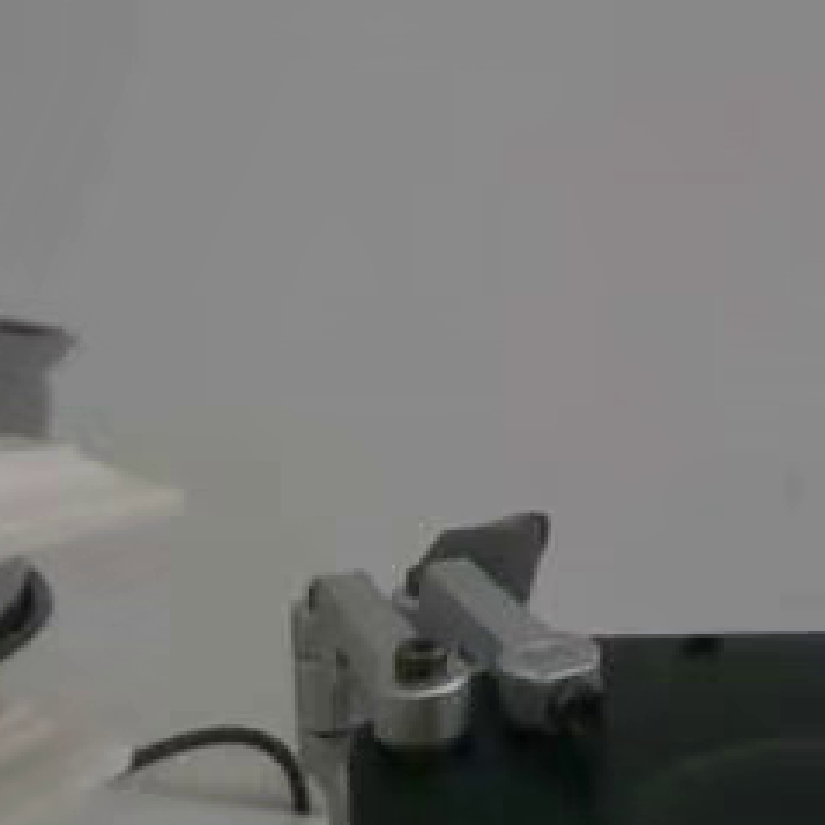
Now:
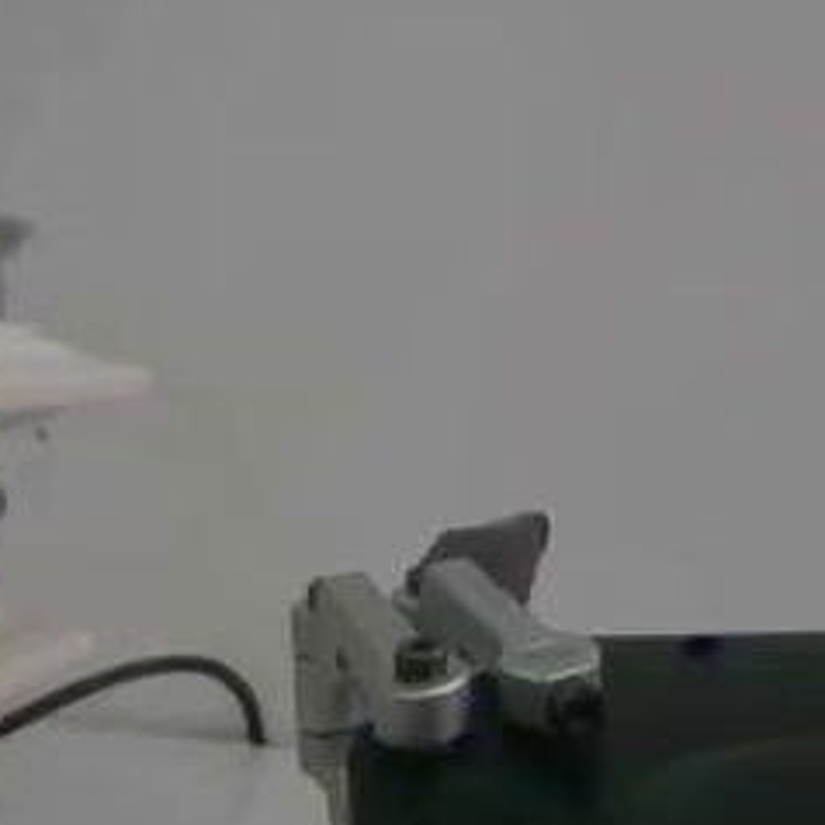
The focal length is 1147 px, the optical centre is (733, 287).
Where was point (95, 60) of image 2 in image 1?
[154, 140]
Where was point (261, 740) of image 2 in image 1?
[305, 808]
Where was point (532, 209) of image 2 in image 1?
[574, 284]
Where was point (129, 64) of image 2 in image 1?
[187, 143]
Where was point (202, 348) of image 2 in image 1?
[253, 420]
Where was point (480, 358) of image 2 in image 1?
[523, 432]
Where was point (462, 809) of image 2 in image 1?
on the gripper
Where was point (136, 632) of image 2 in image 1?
[187, 700]
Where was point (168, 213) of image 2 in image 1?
[221, 288]
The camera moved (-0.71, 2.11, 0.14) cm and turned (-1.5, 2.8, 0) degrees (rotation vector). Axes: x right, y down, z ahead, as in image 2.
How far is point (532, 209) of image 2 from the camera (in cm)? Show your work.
Same point in image 1: (574, 284)
Lens distortion: small
Corrected for the turn = (574, 284) rotated by (1.5, -2.8, 0) degrees = (516, 254)
Shift in y = 254 - 209 = 45 px
Pixels from centre = 254 - 287 = -33 px
Depth = (focal length * move down - pixels from centre * move ahead) / shift = (1147 * 2.11 - (-33) * 0.14) / 45 = (2420.17 - (-4.62)) / 45 = 2424.79 / 45 = 53.9 cm
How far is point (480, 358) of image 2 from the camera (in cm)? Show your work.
Same point in image 1: (523, 432)
Lens distortion: small
Corrected for the turn = (523, 432) rotated by (1.5, -2.8, 0) degrees = (465, 403)
Shift in y = 403 - 358 = 45 px
Pixels from centre = 403 - 287 = 116 px
Depth = (focal length * move down - pixels from centre * move ahead) / shift = (1147 * 2.11 - 116 * 0.14) / 45 = (2420.17 - 16.24) / 45 = 2403.93 / 45 = 53.4 cm
